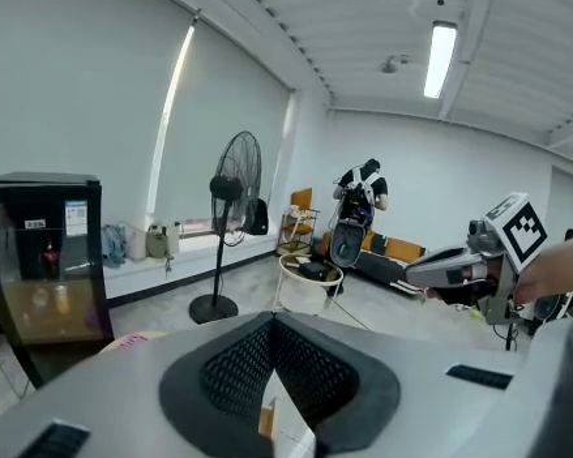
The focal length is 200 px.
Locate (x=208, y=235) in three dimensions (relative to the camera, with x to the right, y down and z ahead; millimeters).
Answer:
(-899, 81, 2169)

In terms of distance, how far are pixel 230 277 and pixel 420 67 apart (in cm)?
338.1

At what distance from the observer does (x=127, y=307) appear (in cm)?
124.3

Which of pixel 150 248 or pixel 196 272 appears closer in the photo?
pixel 150 248

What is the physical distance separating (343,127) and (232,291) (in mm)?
3220

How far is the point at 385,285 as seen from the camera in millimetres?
2722

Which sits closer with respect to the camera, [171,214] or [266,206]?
[171,214]

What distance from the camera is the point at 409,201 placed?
9.499 feet

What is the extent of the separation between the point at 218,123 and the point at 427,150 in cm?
311.8

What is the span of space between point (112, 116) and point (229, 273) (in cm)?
188.5

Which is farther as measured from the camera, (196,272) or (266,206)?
(266,206)

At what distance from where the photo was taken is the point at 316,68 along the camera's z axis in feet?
7.692

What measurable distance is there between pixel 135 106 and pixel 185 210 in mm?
1020

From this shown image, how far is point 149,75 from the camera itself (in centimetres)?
105.6

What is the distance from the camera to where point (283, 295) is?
5.779ft

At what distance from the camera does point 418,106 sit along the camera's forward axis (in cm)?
254.5

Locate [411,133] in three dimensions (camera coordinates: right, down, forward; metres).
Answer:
(2.089, -1.552, 2.761)

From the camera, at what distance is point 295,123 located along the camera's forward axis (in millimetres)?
2593

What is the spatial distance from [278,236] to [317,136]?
6.045 ft

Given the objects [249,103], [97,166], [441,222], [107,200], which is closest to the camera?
[97,166]

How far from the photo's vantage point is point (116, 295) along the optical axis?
1.173 meters

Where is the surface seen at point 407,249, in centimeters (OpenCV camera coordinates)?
(188.0, 33.7, 280.4)

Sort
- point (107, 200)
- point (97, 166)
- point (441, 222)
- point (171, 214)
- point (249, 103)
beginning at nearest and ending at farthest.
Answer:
point (97, 166) < point (107, 200) < point (171, 214) < point (249, 103) < point (441, 222)
